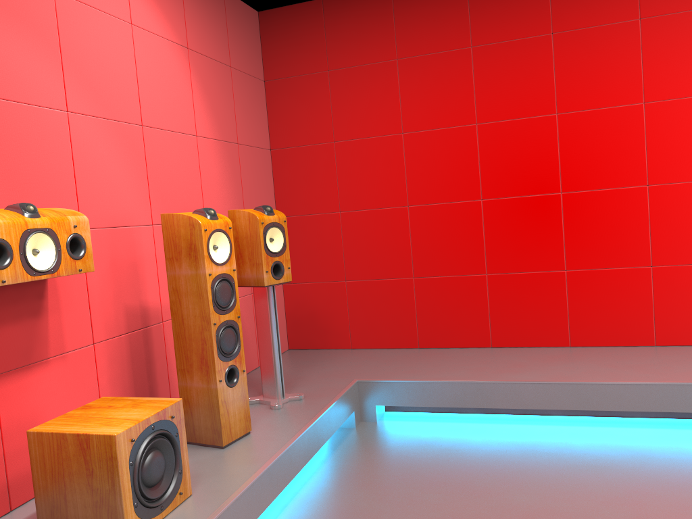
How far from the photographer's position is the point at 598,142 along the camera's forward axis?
3735mm

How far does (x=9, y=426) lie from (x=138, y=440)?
2.03ft

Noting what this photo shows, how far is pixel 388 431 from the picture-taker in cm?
335

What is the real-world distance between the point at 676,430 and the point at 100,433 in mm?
2727

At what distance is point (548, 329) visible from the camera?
393 centimetres

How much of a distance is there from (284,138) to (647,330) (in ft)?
9.06

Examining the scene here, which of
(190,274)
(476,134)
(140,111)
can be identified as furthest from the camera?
(476,134)

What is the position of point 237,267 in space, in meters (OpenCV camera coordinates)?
(-0.58, 0.04, 3.18)

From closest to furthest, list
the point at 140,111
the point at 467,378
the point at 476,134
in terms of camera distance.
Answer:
the point at 140,111 → the point at 467,378 → the point at 476,134

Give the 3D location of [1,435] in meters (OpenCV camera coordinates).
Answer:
(-1.24, 0.63, 2.15)

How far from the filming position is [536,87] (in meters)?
3.82

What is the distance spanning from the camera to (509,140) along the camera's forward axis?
12.8 feet

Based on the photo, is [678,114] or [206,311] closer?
[206,311]

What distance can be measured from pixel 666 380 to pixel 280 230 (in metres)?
2.13

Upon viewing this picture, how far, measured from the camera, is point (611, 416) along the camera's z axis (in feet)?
10.8

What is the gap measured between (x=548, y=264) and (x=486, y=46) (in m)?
1.47

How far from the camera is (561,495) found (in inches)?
97.1

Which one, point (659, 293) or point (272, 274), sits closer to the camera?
point (272, 274)

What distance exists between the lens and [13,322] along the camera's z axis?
222cm

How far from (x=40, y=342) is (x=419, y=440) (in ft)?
6.24

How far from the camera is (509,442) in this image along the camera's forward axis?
3049 mm

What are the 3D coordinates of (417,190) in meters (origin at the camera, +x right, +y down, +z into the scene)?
(0.49, -0.48, 4.12)

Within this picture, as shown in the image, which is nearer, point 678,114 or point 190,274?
point 190,274
